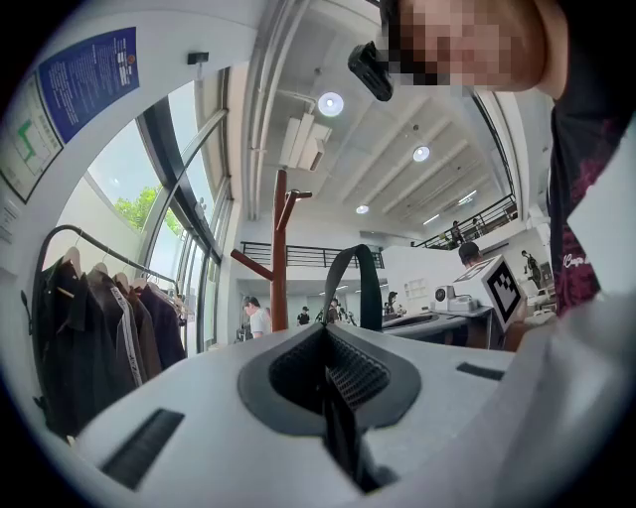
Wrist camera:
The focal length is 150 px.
- shallower of the point at (372, 335) and the point at (371, 205): the point at (372, 335)
- rack pole (x, y): (279, 247)
